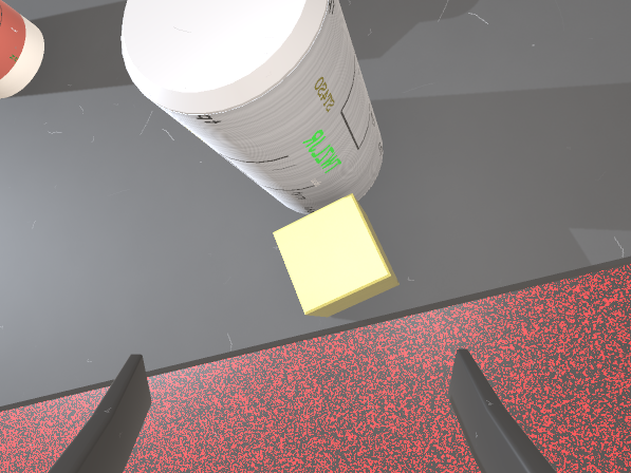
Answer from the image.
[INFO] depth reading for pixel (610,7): 209 mm
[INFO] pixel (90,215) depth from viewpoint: 271 mm
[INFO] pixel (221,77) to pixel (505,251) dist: 150 mm
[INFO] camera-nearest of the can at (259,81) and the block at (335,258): the can
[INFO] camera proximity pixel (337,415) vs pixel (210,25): pixel (210,25)
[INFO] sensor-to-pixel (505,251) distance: 199 mm
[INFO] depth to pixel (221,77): 113 mm
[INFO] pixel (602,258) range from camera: 188 mm
